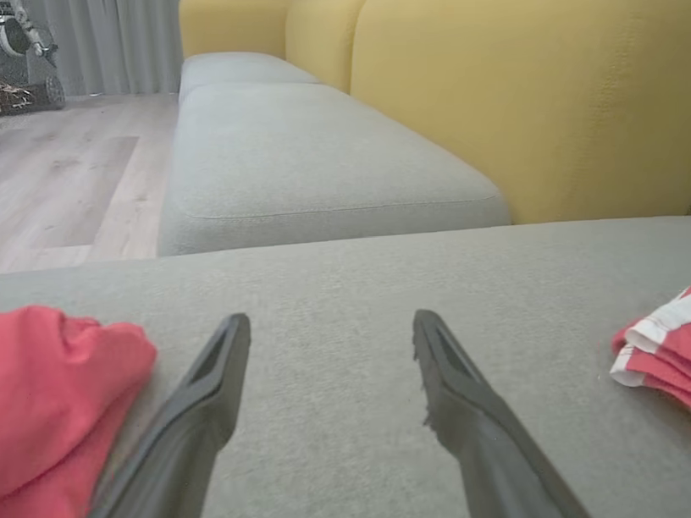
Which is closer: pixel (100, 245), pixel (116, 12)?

Pixel (100, 245)

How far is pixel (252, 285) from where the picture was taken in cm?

Approximately 34.0 cm

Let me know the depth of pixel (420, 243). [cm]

Approximately 43.5 cm

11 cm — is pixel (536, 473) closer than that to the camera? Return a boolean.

True

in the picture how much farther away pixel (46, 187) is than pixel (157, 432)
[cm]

Approximately 142.3 cm

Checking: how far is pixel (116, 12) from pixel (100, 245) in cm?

Approximately 273.1 cm

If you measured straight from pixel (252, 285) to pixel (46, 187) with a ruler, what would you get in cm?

Approximately 157.3 cm

